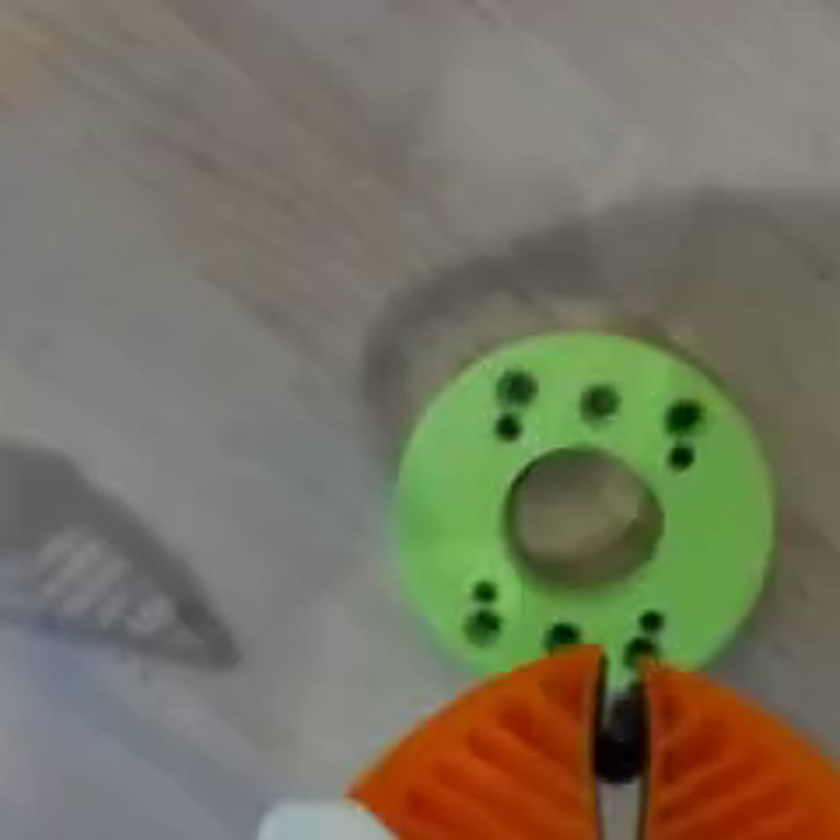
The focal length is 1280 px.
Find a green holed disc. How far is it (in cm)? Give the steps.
Pixel: (579, 397)
Edges: (396, 504), (771, 497)
Span in pixels = sqrt((771 - 396)**2 + (504 - 497)**2) = 375 px
Real span ~ 8.8 cm
Depth = focal length * real span / span in pixels = 1280 * 8.8 / 375 = 30.0 cm
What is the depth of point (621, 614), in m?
0.310
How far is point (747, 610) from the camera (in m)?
0.311
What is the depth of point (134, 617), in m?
0.330
